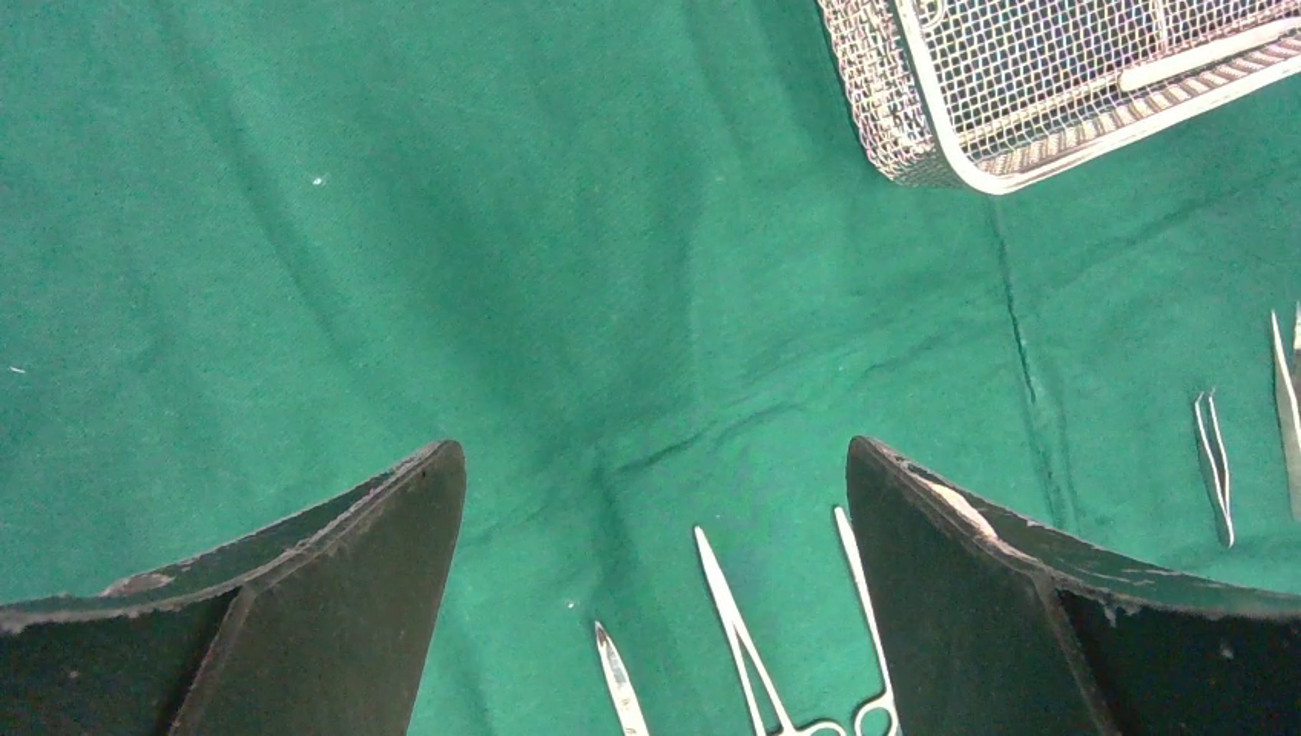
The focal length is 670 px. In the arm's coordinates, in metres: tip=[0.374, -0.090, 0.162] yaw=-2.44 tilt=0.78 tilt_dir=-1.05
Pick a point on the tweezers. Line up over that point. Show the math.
Tweezers: at (1212, 453)
Going straight down, the gripper lands at: (594, 373)
Offset right in the picture ≈ 0.349 m
Offset up in the picture ≈ -0.055 m
Picture right, in the arm's axes = (cos(yaw), sin(yaw)) = (cos(-2.44), sin(-2.44)) = (-0.764, -0.645)
Picture up, in the arm's axes = (-sin(yaw), cos(yaw)) = (0.645, -0.764)
Move = offset right · picture right + offset up · picture up = 0.349 · (-0.764, -0.645) + (-0.055) · (0.645, -0.764) = (-0.302, -0.183) m
Goal = tip + move = (0.374, -0.090) + (-0.302, -0.183) = (0.072, -0.273) m
Length of the move = √((-0.302)² + (-0.183)²) = 0.353 m
Lined up already (within 0.02 m)? 0.353 ≥ 0.02, so no
